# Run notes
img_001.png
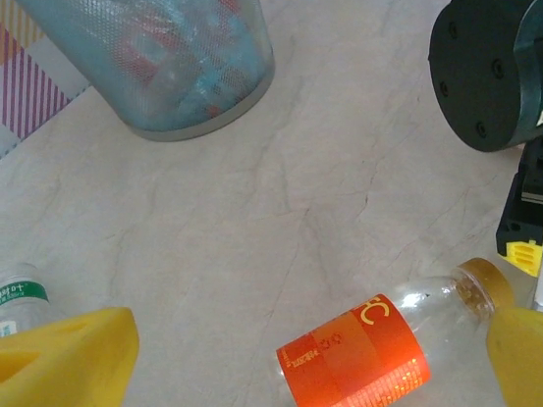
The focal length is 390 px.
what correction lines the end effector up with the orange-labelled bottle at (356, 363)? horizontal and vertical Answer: About 2.5 centimetres right and 10.8 centimetres down.
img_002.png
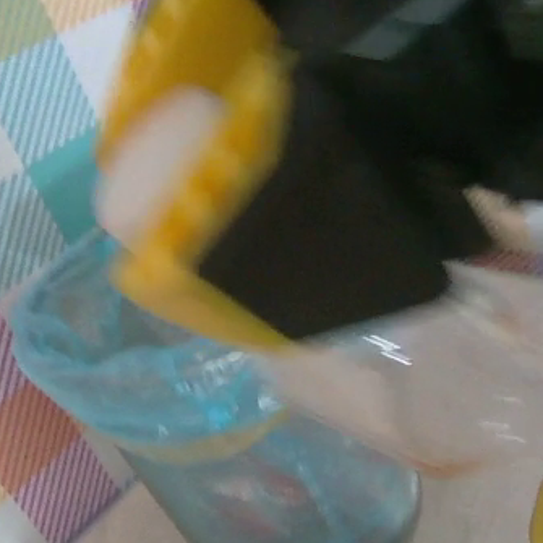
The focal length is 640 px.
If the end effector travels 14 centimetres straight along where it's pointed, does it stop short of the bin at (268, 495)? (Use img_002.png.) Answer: Yes.
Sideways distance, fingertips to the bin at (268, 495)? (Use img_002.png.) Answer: That's 1.7 centimetres right.
